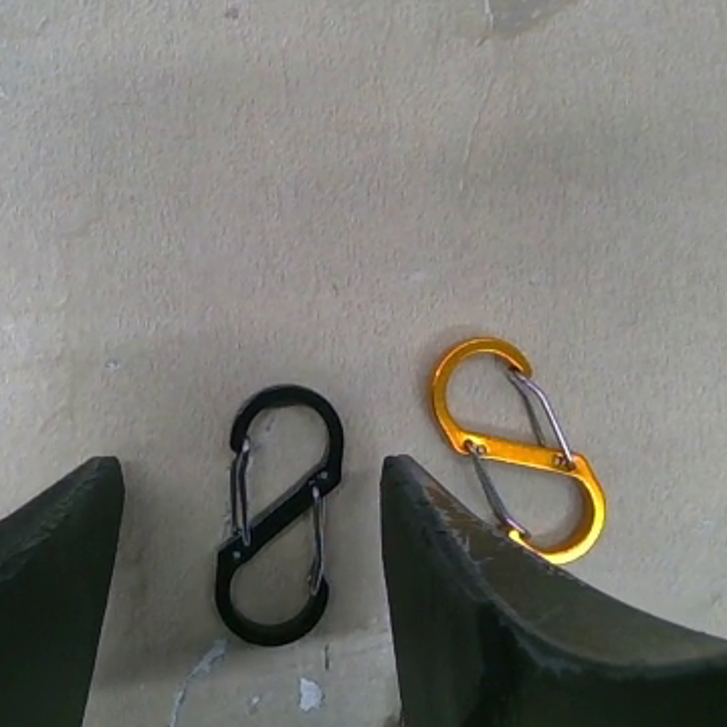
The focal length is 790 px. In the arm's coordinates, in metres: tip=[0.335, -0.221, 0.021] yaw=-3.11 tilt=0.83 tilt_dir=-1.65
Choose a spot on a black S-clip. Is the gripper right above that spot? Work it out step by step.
Black S-clip: at (283, 513)
Spot straight below the gripper: (247, 469)
Gap right in the image ≈ 0.007 m
Gap up in the image ≈ -0.008 m
Image right, in the arm's axes = (cos(yaw), sin(yaw)) = (cos(-3.11), sin(-3.11)) = (-1.000, -0.032)
Image up, in the arm's axes = (-sin(yaw), cos(yaw)) = (0.032, -1.000)
Move = gap right · image right + gap up · image up = 0.007 · (-1.000, -0.032) + (-0.008) · (0.032, -1.000) = (-0.007, 0.008) m
New position = tip + move = (0.335, -0.221) + (-0.007, 0.008) = (0.328, -0.213) m
Distance to move = √((-0.007)² + 0.008²) = 0.011 m
Lined up (within 0.02 m)? 0.011 < 0.02, so yes
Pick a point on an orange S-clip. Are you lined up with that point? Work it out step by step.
Orange S-clip: at (520, 475)
Spot straight below the gripper: (247, 469)
Gap right in the image ≈ 0.057 m
Gap up in the image ≈ -0.003 m
Image right, in the arm's axes = (cos(yaw), sin(yaw)) = (cos(-3.11), sin(-3.11)) = (-1.000, -0.032)
Image up, in the arm's axes = (-sin(yaw), cos(yaw)) = (0.032, -1.000)
Move = gap right · image right + gap up · image up = 0.057 · (-1.000, -0.032) + (-0.003) · (0.032, -1.000) = (-0.057, 0.001) m
New position = tip + move = (0.335, -0.221) + (-0.057, 0.001) = (0.278, -0.220) m
Distance to move = √((-0.057)² + 0.001²) = 0.057 m
Lined up (within 0.02 m)? 0.057 ≥ 0.02, so no
